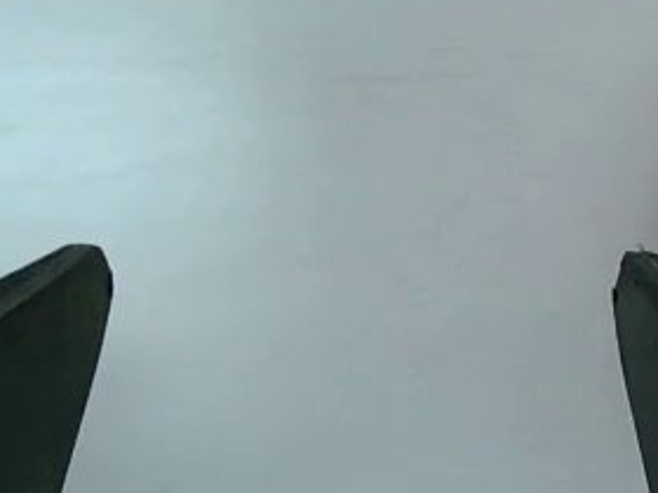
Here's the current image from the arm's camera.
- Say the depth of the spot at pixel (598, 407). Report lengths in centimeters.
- 48.5 cm.
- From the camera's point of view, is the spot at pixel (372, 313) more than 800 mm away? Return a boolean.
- False
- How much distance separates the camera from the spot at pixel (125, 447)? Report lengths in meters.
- 0.403 m.
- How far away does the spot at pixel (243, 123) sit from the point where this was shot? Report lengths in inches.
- 17.1 in.
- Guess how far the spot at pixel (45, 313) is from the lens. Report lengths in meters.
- 0.130 m.
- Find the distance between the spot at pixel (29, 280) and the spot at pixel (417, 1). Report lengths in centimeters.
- 38.0 cm.
